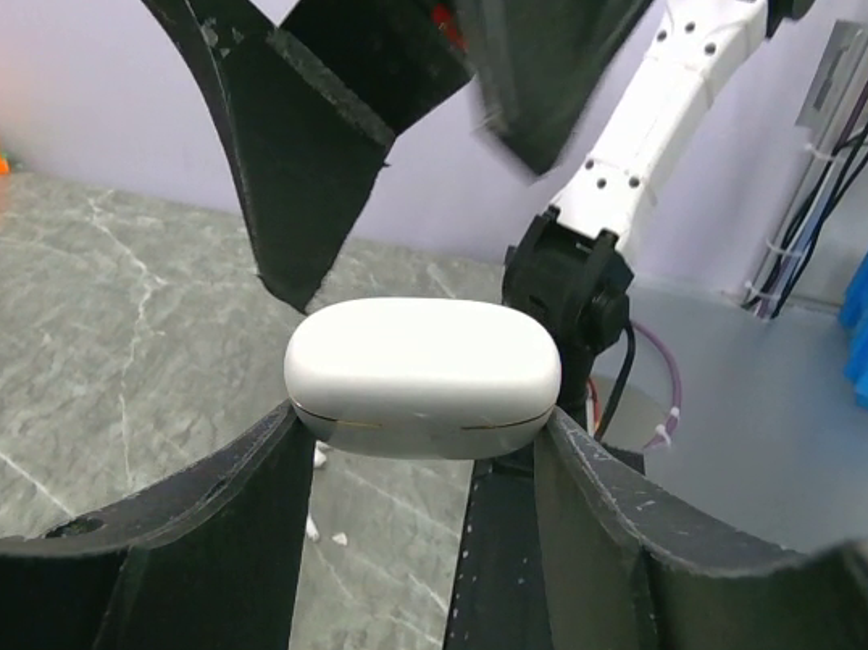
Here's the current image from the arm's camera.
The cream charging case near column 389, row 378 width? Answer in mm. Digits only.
34
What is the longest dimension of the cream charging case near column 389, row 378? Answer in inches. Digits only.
2.1
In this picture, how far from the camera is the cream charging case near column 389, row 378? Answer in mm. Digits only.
117
